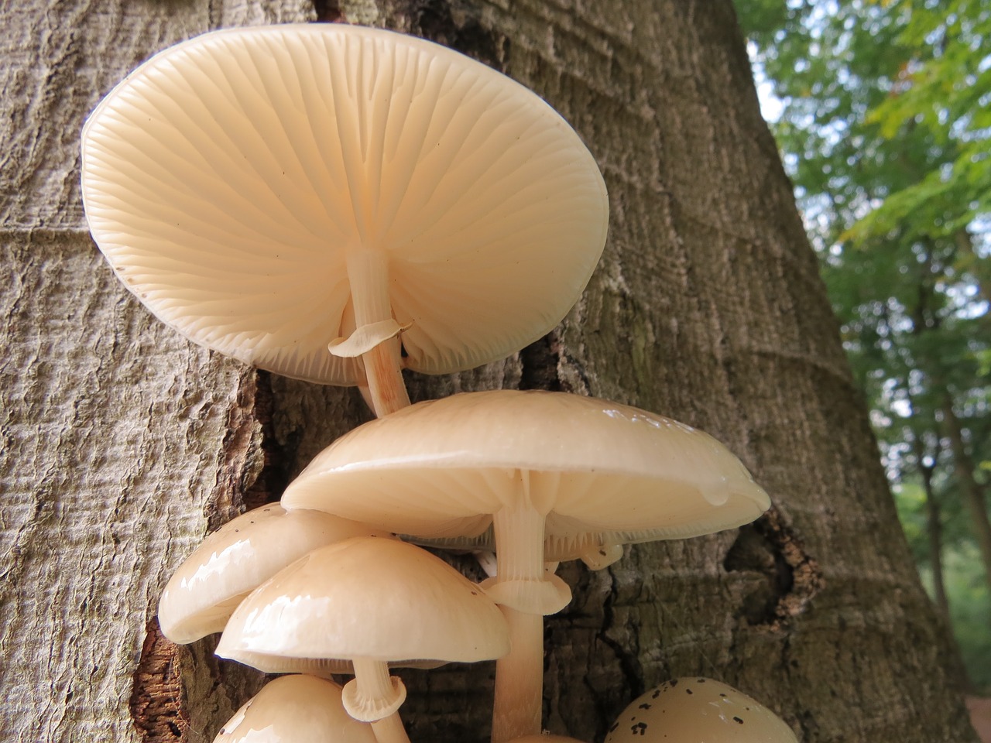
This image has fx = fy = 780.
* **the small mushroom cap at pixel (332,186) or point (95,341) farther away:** Point (95,341)
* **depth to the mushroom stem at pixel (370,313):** 0.121m
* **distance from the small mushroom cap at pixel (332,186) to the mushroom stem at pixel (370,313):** 0.020m
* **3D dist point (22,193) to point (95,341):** 0.031m
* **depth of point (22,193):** 0.138m
